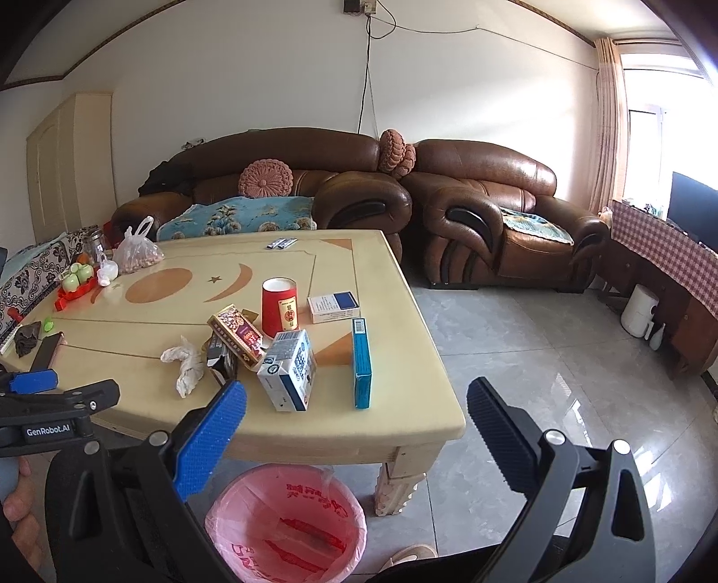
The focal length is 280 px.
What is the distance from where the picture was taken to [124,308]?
1.607ft

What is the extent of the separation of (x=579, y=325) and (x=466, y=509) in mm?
1344

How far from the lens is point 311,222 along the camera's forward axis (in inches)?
50.79

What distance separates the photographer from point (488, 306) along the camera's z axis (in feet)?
4.655

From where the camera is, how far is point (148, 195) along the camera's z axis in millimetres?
1363

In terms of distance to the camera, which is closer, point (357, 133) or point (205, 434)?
point (205, 434)

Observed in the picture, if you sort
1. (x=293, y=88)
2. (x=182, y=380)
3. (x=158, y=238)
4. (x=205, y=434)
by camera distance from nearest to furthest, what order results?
(x=205, y=434), (x=182, y=380), (x=158, y=238), (x=293, y=88)

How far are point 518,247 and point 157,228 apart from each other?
2.090m

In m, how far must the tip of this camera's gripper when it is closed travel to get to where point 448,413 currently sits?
0.244

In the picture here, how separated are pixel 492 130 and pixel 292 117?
63.65 inches

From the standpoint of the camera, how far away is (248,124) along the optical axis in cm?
171.1

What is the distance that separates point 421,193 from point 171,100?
226.5 cm

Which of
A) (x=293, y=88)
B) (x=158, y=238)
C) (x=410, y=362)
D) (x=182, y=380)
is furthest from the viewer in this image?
(x=293, y=88)

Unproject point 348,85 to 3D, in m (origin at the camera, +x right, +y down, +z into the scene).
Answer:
(-0.050, -1.642, 1.609)

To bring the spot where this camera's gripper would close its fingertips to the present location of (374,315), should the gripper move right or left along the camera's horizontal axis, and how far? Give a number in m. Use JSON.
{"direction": "right", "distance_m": 0.033}

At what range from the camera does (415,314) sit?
512mm

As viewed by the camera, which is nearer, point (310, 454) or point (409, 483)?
point (310, 454)

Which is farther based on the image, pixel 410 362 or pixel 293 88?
pixel 293 88

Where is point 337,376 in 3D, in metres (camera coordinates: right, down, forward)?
(-0.025, 0.101, 0.372)

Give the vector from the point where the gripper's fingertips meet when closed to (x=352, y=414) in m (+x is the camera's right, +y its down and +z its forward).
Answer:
(-0.004, 0.099, 0.189)

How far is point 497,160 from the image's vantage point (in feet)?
5.583

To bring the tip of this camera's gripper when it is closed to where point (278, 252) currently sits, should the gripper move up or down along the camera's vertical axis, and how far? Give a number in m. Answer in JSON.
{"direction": "up", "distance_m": 0.181}

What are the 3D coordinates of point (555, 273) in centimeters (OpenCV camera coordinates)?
(130.4, -19.5, 145.1)

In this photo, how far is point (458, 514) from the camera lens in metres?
0.530

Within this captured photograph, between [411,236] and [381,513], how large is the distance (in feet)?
4.607

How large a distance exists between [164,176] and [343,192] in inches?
53.48

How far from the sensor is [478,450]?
699 millimetres
